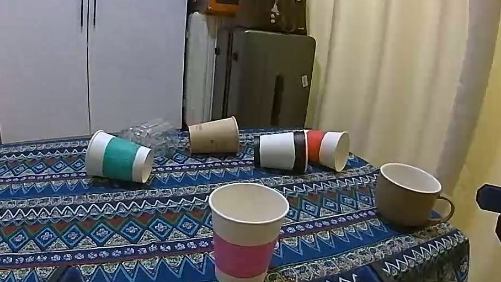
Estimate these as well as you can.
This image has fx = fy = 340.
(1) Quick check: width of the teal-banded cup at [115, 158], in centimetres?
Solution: 6.2 centimetres
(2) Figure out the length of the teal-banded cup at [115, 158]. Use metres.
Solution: 0.104 metres
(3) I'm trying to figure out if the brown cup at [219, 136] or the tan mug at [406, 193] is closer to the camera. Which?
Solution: The tan mug
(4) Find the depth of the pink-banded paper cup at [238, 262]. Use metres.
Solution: 0.312 metres
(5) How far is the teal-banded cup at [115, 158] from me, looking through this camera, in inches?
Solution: 19.3 inches
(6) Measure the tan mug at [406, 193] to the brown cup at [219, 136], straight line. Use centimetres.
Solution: 33.8 centimetres
